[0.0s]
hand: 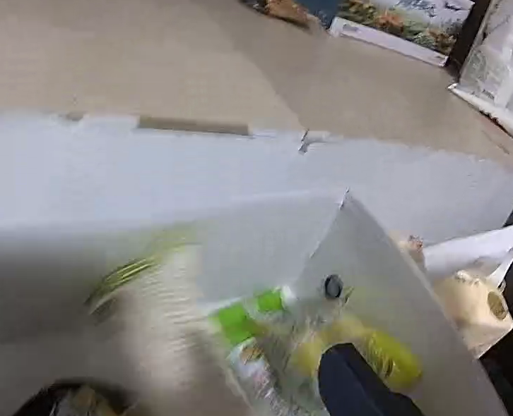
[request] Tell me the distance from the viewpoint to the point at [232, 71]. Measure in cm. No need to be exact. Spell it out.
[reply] forty centimetres
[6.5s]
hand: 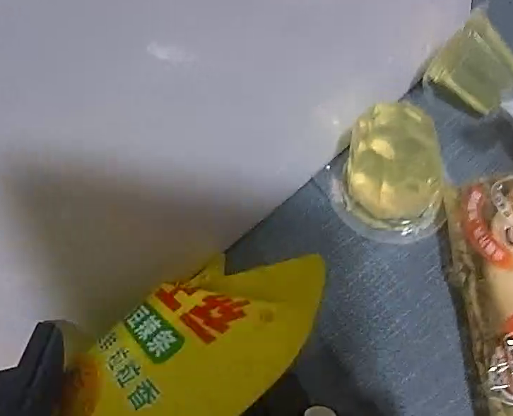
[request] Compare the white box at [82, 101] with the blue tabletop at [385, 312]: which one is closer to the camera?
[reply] the white box
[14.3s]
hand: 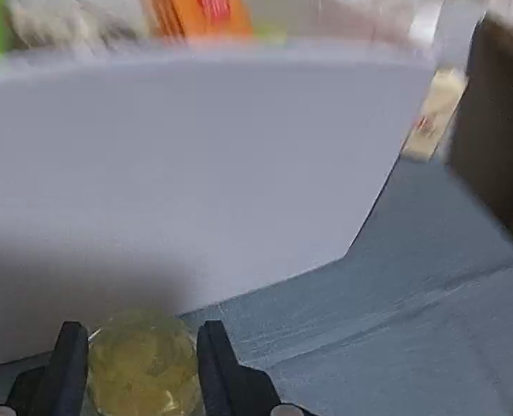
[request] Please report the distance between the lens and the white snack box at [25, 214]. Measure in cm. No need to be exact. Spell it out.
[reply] ten centimetres
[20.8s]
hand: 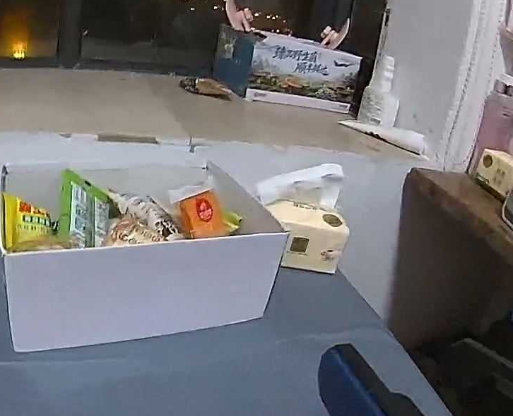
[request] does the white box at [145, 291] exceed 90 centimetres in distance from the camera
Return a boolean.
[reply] false
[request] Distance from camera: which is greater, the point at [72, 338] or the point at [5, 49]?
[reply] the point at [5, 49]
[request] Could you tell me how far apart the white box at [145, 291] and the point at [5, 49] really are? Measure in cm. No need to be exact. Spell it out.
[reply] eighty-nine centimetres
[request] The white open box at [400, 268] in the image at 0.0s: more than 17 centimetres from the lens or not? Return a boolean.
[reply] true
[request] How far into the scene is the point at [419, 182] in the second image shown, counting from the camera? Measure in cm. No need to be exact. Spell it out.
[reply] fourteen centimetres
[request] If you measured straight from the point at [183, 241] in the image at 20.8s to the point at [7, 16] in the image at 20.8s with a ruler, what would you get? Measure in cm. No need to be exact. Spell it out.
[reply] ninety centimetres
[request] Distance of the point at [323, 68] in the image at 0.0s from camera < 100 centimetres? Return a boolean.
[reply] true
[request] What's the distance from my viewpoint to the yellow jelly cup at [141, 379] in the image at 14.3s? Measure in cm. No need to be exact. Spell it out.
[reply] eleven centimetres
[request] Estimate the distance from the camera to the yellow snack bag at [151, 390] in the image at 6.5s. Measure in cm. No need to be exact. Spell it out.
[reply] nine centimetres
